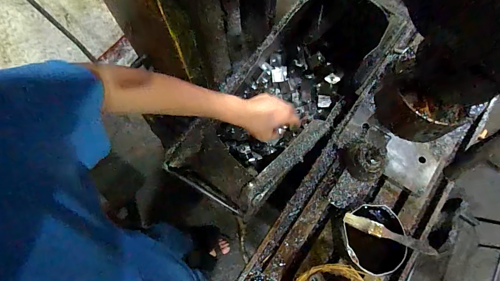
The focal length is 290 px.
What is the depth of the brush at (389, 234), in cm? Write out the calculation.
Edge pixels: (343, 217), (438, 252)
Physical size parallel to the image plane ≈ 16.0 cm
Apparent size = √((438 − 343)² + (252 − 217)²) = 101 px
Distance = focal length × physical size ÷ apparent size = 290 × 16.0 ÷ 101 = 45.9 cm
